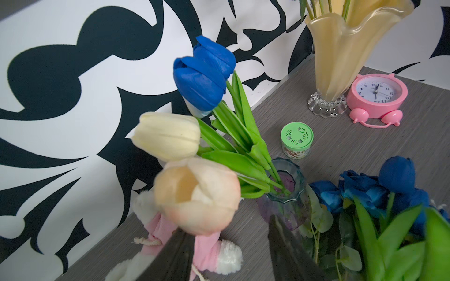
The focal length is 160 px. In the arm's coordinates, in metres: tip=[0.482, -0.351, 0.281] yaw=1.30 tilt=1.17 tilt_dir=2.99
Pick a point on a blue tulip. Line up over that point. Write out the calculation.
Blue tulip: pixel (210, 51)
Going straight down, the gripper lands at: (229, 223)
Offset right in the image: about -0.004 m
Offset up in the image: about 0.120 m
Image right, in the arm's axes = (cos(yaw), sin(yaw)) = (cos(1.30), sin(1.30)) = (0.267, 0.964)
Image up, in the arm's axes = (-sin(yaw), cos(yaw)) = (-0.964, 0.267)
Move = offset right * image right + offset up * image up = -0.004 * (0.267, 0.964) + 0.120 * (-0.964, 0.267) = (-0.117, 0.028) m
Goal = tip + move = (0.482, -0.351) + (-0.117, 0.028) = (0.365, -0.323) m
Distance to move = sqrt((-0.117)^2 + 0.028^2) = 0.120 m
Lined up already (within 0.02 m)? 0.120 >= 0.02, so no
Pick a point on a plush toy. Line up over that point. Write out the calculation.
Plush toy: pixel (218, 256)
Going straight down, the gripper lands at: (229, 223)
Offset right in the image: about -0.080 m
Offset up in the image: about -0.001 m
Image right, in the arm's axes = (cos(yaw), sin(yaw)) = (cos(1.30), sin(1.30)) = (0.267, 0.964)
Image up, in the arm's axes = (-sin(yaw), cos(yaw)) = (-0.964, 0.267)
Move = offset right * image right + offset up * image up = -0.080 * (0.267, 0.964) + (-0.001) * (-0.964, 0.267) = (-0.020, -0.077) m
Goal = tip + move = (0.482, -0.351) + (-0.020, -0.077) = (0.462, -0.428) m
Distance to move = sqrt((-0.020)^2 + (-0.077)^2) = 0.080 m
Lined up already (within 0.02 m)? 0.080 >= 0.02, so no
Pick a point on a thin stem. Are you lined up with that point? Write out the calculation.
Thin stem: pixel (338, 247)
Going straight down, the gripper lands at: (229, 223)
Offset right in the image: about 0.113 m
Offset up in the image: about 0.007 m, after correcting for the viewing angle (in raw pixels, the point is below the landing spot)
Image right, in the arm's axes = (cos(yaw), sin(yaw)) = (cos(1.30), sin(1.30)) = (0.267, 0.964)
Image up, in the arm's axes = (-sin(yaw), cos(yaw)) = (-0.964, 0.267)
Move = offset right * image right + offset up * image up = 0.113 * (0.267, 0.964) + 0.007 * (-0.964, 0.267) = (0.023, 0.111) m
Goal = tip + move = (0.482, -0.351) + (0.023, 0.111) = (0.505, -0.240) m
Distance to move = sqrt(0.023^2 + 0.111^2) = 0.113 m
Lined up (within 0.02 m)? 0.113 >= 0.02, so no
